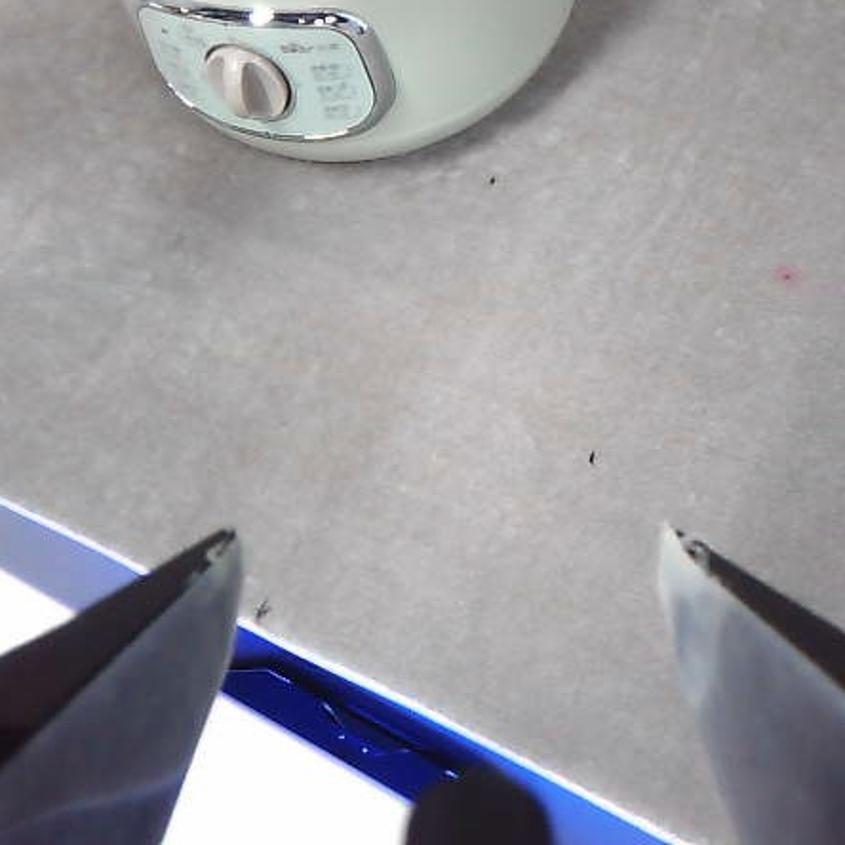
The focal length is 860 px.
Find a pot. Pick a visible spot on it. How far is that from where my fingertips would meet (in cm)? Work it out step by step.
Where the fingertips would meet: pixel (465, 551), depth ≈ 13.4 cm
Pot: pixel (451, 37), depth ≈ 39.1 cm
Ahead = object depth − fingertip depth = 39.1 − 13.4 = 25.7 cm
Right of the fingertips ≈ -0.6 cm
Down from the fingertips ≈ -18.4 cm
Straight-line distance = √(ahead² + right² + down²) = √(25.7² + (-0.6)² + (-18.4)²) = 31.6 cm
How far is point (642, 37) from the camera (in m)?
0.486
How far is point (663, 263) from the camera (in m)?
0.425
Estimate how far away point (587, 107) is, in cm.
47.0
